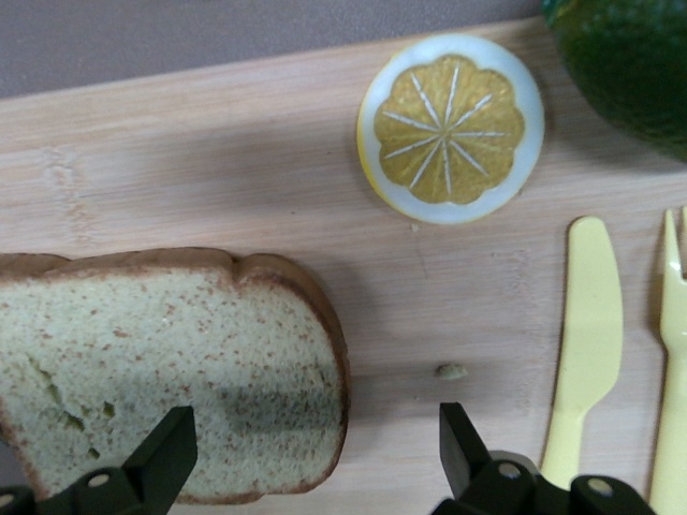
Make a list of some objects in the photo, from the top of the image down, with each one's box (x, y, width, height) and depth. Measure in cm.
- wooden cutting board: [0, 18, 687, 497]; 14.1 cm
- lemon slice: [357, 34, 187, 190]; 13.0 cm
- yellow plastic knife: [541, 217, 82, 272]; 15.8 cm
- bread slice: [0, 249, 350, 255]; 15.7 cm

